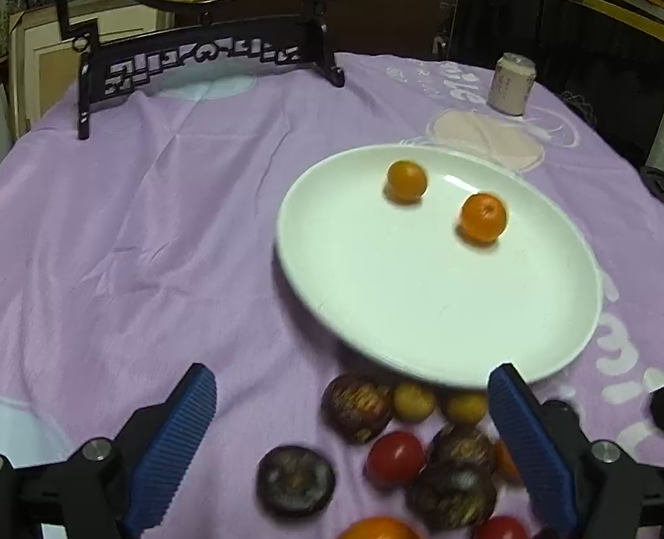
(1) How far apart, point to point, are the spot at pixel (525, 324) and the spot at pixel (410, 486), in millimetres? Tell me briefly.
Solution: The distance is about 149 millimetres.
(2) Depth of the spot at pixel (128, 308) from the viewer, in millimetres? Tell me briefly.
Solution: Roughly 260 millimetres.
(3) The spot at pixel (525, 324) vs the spot at pixel (458, 232), which is nearer the lens? Tell me briefly.
Solution: The spot at pixel (525, 324) is closer to the camera.
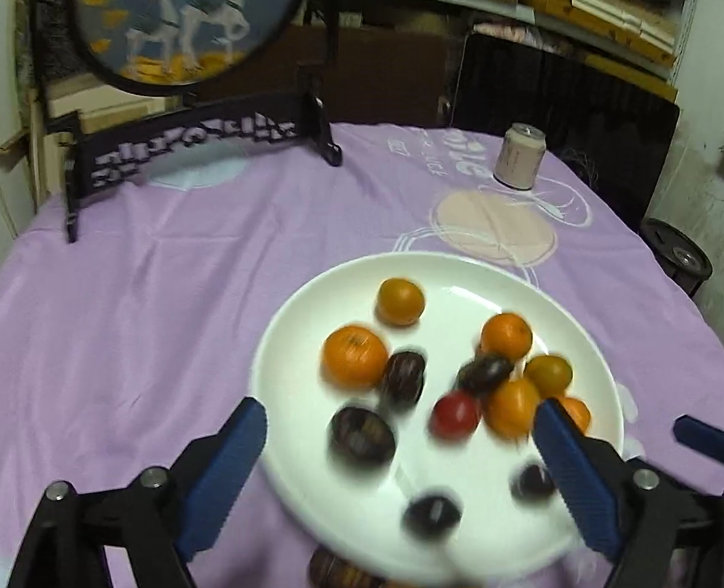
(4) How far apart, point to point, are the spot at pixel (475, 150) and the spot at pixel (214, 384), in millimetres? Tell me briefly.
Solution: The distance is about 563 millimetres.
(5) Depth of the spot at pixel (580, 396) from the viewer, in millimetres? Tell me briefly.
Solution: Roughly 249 millimetres.
(6) The spot at pixel (451, 569) vs the spot at pixel (475, 150), which is nearer the lens? Tell me briefly.
Solution: The spot at pixel (451, 569) is closer to the camera.
